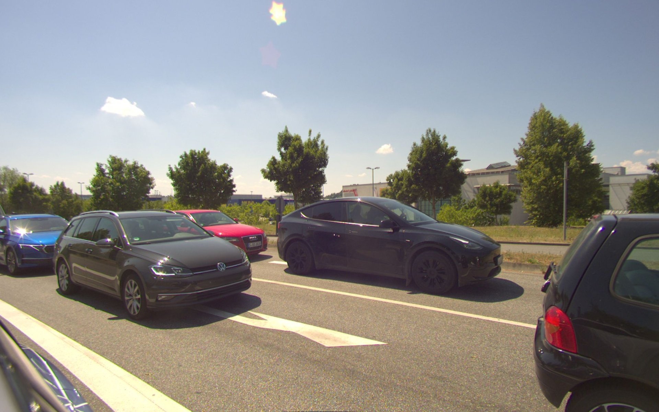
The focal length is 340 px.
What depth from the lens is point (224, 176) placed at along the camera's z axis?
38.2 m

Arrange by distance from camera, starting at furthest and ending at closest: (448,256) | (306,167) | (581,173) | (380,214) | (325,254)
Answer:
(306,167), (581,173), (380,214), (325,254), (448,256)

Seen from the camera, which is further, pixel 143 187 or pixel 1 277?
pixel 143 187

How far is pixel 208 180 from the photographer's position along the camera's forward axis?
36.6 meters

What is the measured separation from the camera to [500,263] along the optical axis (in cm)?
558

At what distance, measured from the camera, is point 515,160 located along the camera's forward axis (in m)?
25.3

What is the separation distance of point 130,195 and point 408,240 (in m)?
43.7

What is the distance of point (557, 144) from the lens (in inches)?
874

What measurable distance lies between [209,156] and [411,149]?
2321 centimetres

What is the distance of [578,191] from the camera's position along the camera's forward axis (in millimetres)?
22689

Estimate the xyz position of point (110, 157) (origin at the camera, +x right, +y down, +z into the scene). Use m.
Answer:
(-26.21, -5.64, 41.87)

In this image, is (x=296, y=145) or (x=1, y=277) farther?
(x=296, y=145)

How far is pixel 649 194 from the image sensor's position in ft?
106

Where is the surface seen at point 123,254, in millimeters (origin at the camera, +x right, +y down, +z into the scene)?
(-2800, 675, 4770)

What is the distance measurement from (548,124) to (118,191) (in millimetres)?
43415

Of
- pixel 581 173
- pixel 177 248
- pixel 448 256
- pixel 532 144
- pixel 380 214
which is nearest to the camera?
pixel 177 248

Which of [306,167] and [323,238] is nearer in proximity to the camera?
[323,238]

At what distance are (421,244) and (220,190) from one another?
35.2 m

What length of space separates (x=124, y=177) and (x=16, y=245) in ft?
118

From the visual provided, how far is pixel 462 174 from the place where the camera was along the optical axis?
29.2 metres

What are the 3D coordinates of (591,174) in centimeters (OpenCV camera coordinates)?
(1737, -193, 2229)

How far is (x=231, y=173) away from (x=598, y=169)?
33396 millimetres

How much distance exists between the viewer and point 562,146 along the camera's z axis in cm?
2244
